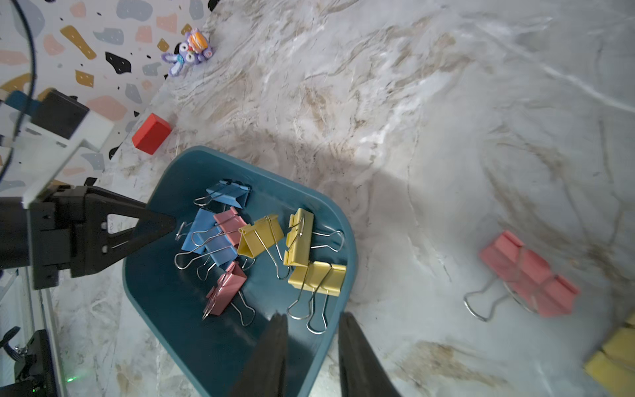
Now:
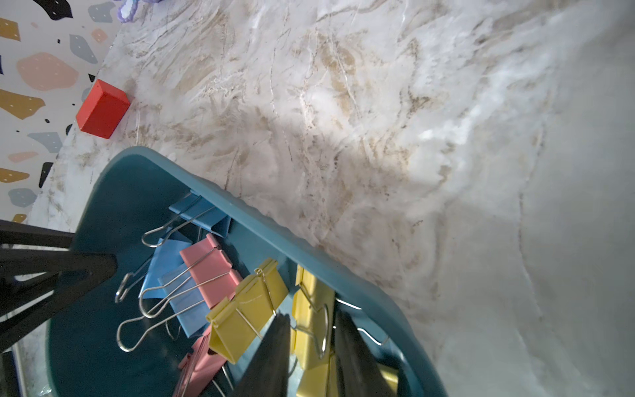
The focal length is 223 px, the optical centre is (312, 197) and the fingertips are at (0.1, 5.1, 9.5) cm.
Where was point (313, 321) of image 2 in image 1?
[299, 239]
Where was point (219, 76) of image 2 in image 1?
[241, 111]
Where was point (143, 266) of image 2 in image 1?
[188, 226]
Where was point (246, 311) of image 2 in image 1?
[260, 235]
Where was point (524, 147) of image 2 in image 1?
[409, 143]
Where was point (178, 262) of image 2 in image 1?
[210, 225]
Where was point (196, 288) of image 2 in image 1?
[224, 234]
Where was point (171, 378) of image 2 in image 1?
[201, 305]
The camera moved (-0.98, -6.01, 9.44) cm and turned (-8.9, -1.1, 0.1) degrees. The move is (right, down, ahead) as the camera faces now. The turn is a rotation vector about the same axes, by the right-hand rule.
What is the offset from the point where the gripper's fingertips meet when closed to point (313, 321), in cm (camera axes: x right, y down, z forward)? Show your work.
Same point in image 1: (299, 239)
Lens distortion: small
With the camera's turn undone = (299, 239) rotated by (8.9, 1.1, -0.1) degrees = (304, 204)
Shift in y = 204 − 321 = -117 px
Pixels from centre = 204 − 197 = 7 px
Depth = (focal length × move down − pixels from centre × move ahead) ÷ shift = (223 × (-6.01) − 7 × 9.44) ÷ (-117) = (-1340.23 − 66.08) ÷ (-117) = -1406.31 ÷ (-117) = 12.0 cm
Right of the camera ≈ 0.0 cm
Down from the camera ≈ 6.2 cm
Offset = (right, down, depth) − fingertips = (0.0, 6.2, 12.0) − (0.1, 5.1, 9.5) = (-0.1, 1.1, 2.5) cm
Between the fingers? no
